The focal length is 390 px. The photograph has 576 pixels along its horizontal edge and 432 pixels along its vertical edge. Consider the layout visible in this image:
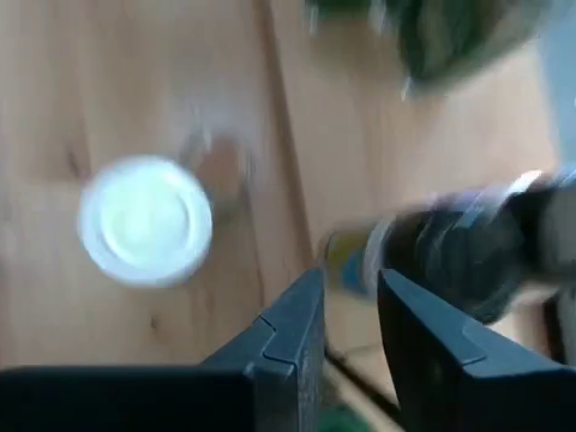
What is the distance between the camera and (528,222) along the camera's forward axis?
0.420 feet

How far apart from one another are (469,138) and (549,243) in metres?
0.14

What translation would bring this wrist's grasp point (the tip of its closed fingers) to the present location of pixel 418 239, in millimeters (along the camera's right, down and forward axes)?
(23, -11, 14)

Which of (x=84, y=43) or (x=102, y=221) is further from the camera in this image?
(x=84, y=43)

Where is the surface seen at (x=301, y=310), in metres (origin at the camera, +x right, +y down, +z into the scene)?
(0.003, 0.019, 0.078)

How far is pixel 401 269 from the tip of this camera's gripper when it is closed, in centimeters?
3.1

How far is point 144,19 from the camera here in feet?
0.83

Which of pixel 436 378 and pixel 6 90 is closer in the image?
pixel 436 378

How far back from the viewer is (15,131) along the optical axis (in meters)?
0.23

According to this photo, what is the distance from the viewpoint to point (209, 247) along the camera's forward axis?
251 millimetres

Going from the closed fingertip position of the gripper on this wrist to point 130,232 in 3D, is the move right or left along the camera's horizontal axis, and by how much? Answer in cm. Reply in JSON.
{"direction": "left", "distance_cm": 7.4}

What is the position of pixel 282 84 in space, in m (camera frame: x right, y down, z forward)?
(-0.003, -0.077, 0.228)

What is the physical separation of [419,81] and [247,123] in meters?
0.12

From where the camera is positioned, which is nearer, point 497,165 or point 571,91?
point 497,165

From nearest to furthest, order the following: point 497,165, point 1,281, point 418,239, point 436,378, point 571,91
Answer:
point 436,378, point 418,239, point 1,281, point 497,165, point 571,91

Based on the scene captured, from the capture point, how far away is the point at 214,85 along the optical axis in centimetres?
25.9

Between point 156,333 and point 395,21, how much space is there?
0.24m

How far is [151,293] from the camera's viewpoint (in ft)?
0.79

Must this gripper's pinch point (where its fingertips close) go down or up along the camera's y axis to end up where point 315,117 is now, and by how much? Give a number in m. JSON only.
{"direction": "up", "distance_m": 0.077}

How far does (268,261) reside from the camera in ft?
0.85

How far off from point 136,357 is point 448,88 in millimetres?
258

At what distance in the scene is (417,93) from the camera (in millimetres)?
244

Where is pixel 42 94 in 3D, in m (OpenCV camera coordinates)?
(-0.143, -0.071, 0.236)

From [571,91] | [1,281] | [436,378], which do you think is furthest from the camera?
[571,91]

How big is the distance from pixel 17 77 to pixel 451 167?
267 mm

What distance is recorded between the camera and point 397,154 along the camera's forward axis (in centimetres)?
23.8

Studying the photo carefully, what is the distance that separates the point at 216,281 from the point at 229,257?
0.02 metres
